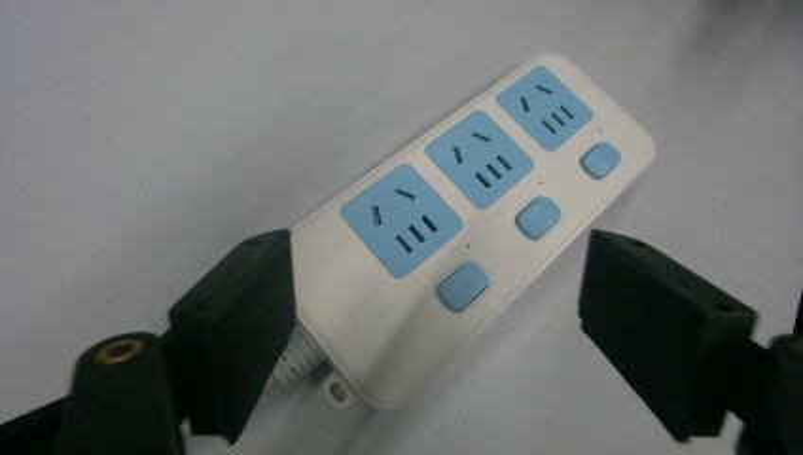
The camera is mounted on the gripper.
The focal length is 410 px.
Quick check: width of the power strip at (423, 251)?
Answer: about 7.1 centimetres
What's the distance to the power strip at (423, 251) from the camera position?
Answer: about 15.1 centimetres
